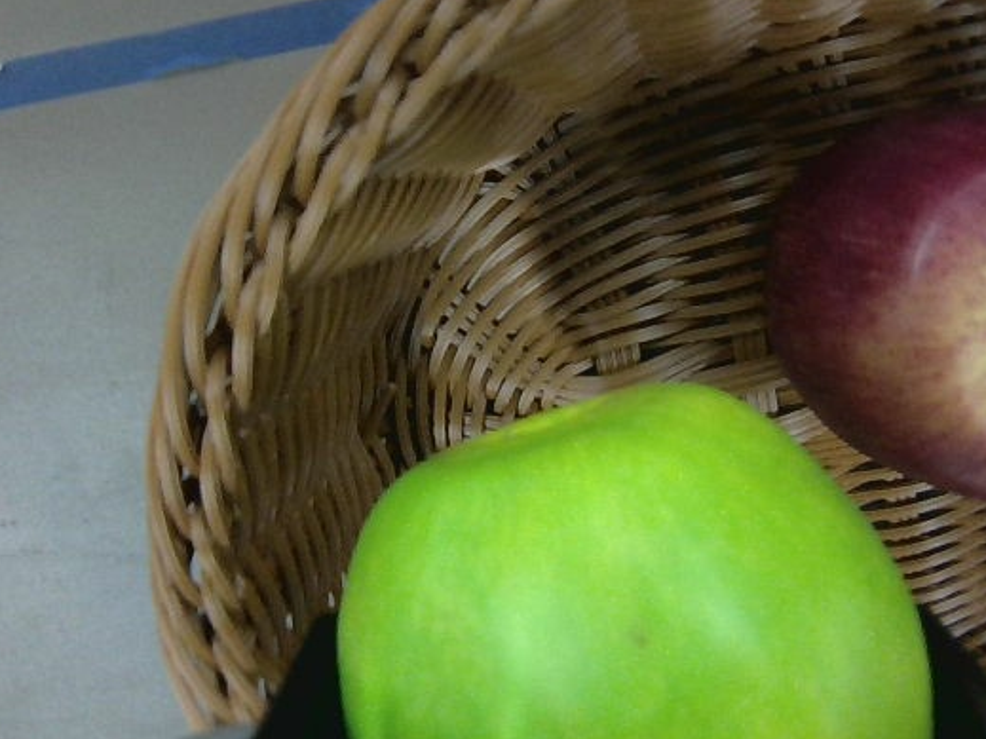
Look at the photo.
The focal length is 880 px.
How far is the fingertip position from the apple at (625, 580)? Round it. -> 4 cm
